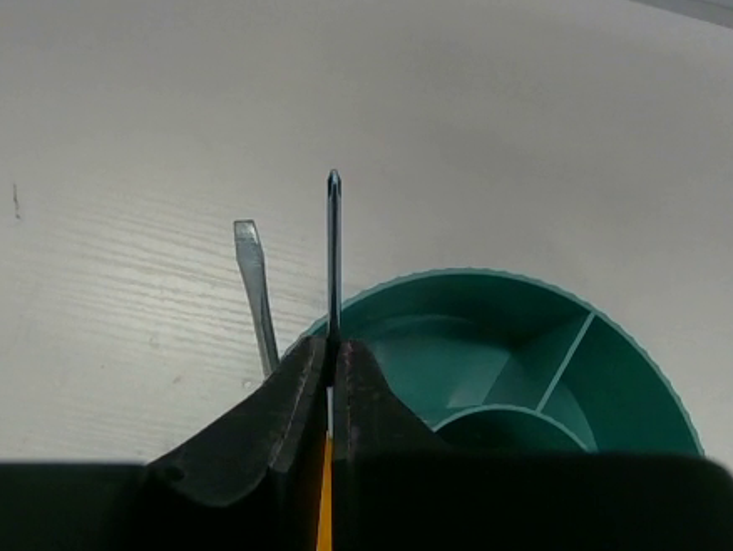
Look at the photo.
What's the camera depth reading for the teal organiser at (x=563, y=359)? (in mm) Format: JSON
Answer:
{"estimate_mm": 205}
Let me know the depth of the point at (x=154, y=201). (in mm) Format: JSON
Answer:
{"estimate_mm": 300}
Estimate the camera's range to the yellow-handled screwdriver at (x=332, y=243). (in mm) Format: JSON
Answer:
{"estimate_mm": 301}
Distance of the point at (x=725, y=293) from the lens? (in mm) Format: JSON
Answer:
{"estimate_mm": 322}
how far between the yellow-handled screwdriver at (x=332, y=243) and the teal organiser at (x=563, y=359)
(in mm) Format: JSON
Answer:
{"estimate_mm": 130}
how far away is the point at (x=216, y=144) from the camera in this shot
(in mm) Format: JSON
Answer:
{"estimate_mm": 310}
